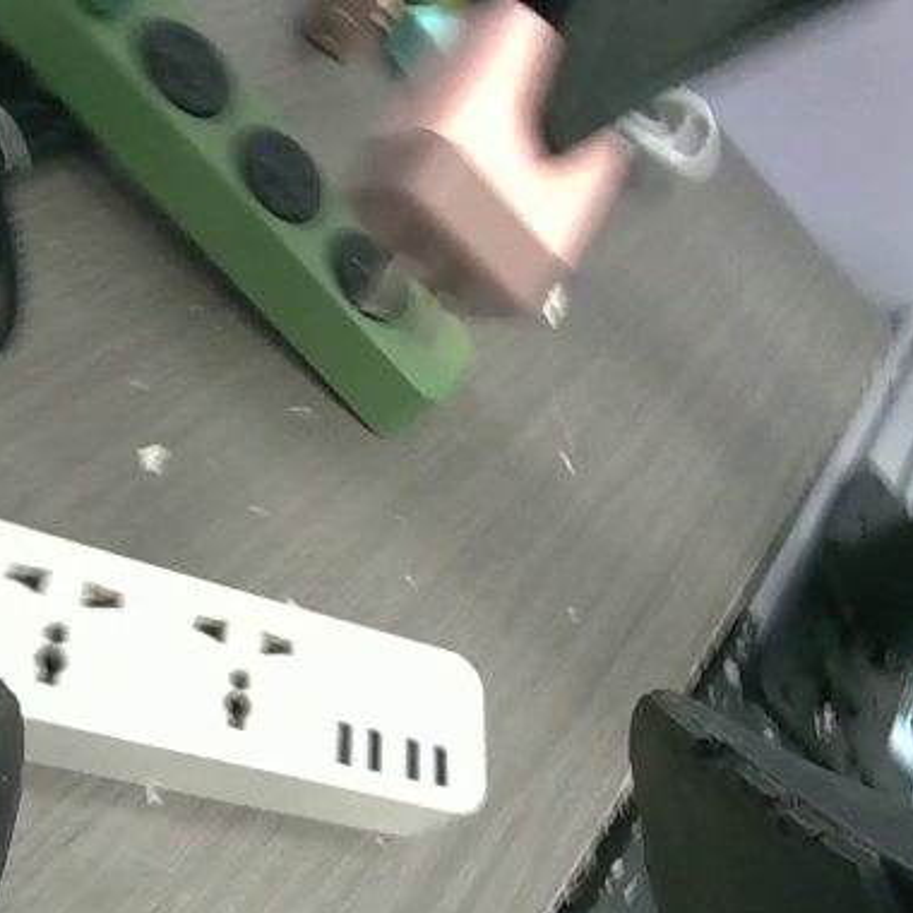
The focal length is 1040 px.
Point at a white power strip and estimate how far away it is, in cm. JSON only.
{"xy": [203, 690], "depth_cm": 26.4}
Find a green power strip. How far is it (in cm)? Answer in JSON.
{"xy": [118, 54], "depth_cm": 32.0}
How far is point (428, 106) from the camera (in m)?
0.191
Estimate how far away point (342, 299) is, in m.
0.348
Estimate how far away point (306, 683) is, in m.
0.281
